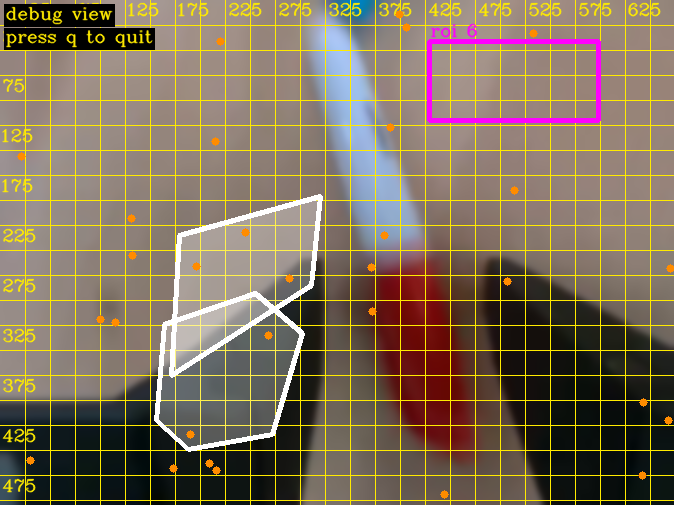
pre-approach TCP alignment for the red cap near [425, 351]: Right 0.005 m, down 0.005 m
